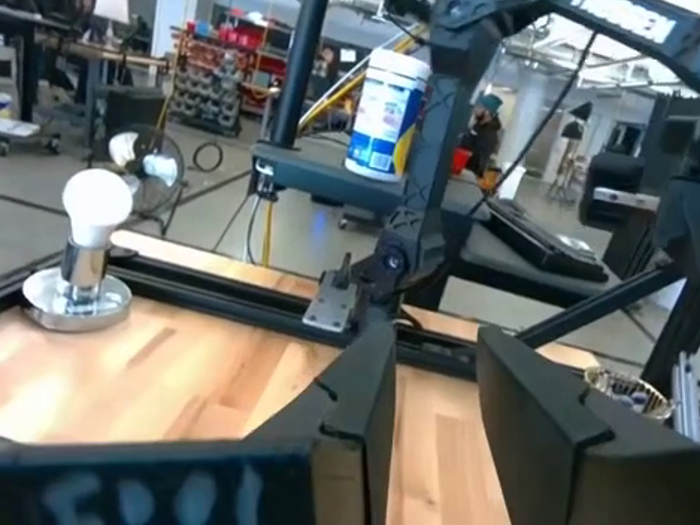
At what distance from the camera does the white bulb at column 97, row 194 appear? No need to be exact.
about 46 cm
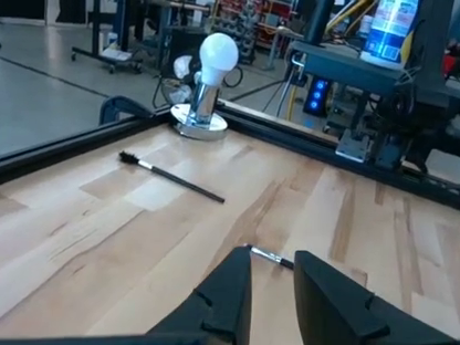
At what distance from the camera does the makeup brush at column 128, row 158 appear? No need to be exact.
about 45 cm
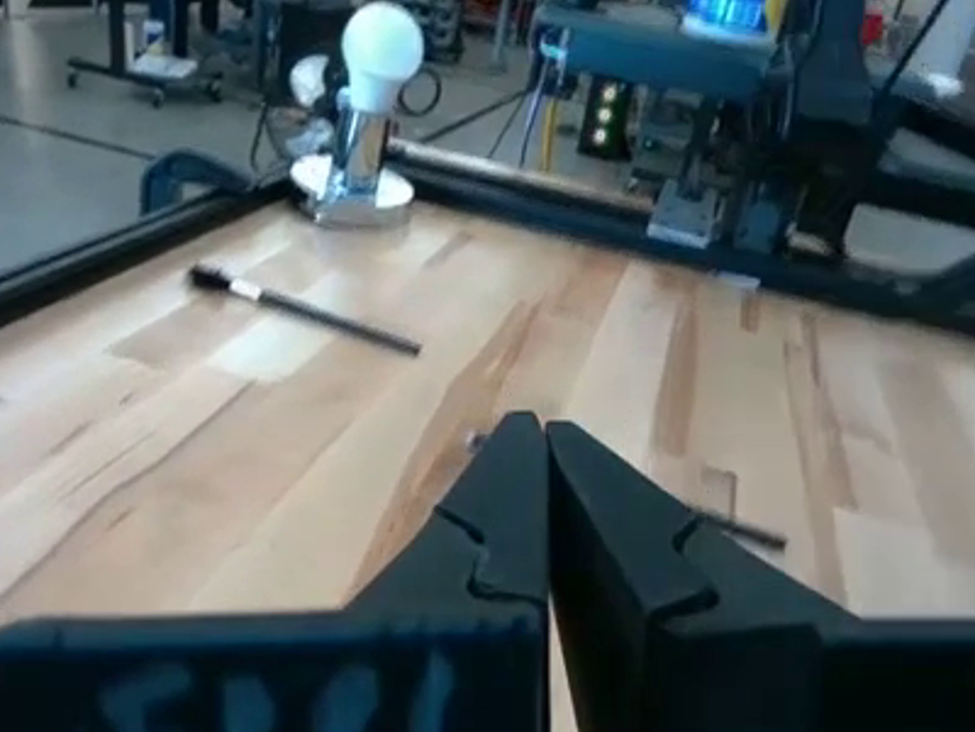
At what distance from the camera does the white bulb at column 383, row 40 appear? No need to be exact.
about 56 cm
